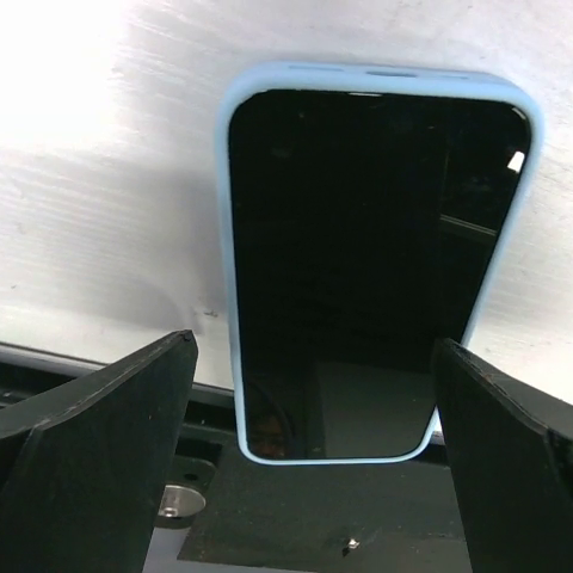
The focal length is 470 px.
1. Need the left-right offset of the phone case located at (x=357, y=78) wrt the fingertips. In inches, please.
0.4 inches to the right
2. How far in front of the end effector tip, along its axis, is the phone case, in inches?
0.7 inches
